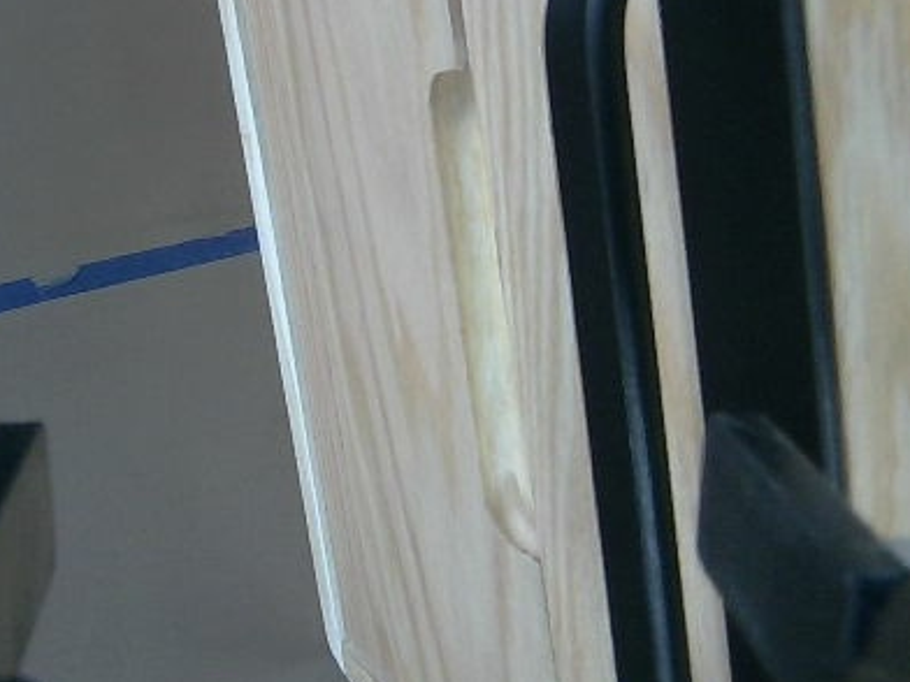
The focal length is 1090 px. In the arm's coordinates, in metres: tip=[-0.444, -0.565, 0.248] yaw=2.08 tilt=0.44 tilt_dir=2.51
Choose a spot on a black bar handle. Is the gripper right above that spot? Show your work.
Black bar handle: pixel (730, 103)
Where the gripper would land: (71, 284)
Offset right in the picture: about 0.064 m
Offset up in the picture: about 0.051 m
Picture right, in the arm's axes = (cos(yaw), sin(yaw)) = (cos(2.08), sin(2.08)) = (-0.487, 0.873)
Picture up, in the arm's axes = (-sin(yaw), cos(yaw)) = (-0.873, -0.487)
Move = offset right * picture right + offset up * picture up = 0.064 * (-0.487, 0.873) + 0.051 * (-0.873, -0.487) = (-0.076, 0.031) m
Target = tip + move = (-0.444, -0.565) + (-0.076, 0.031) = (-0.520, -0.534) m
Distance to move = sqrt((-0.076)^2 + 0.031^2) = 0.082 m
Lined up (within 0.02 m)? 0.082 >= 0.02, so no
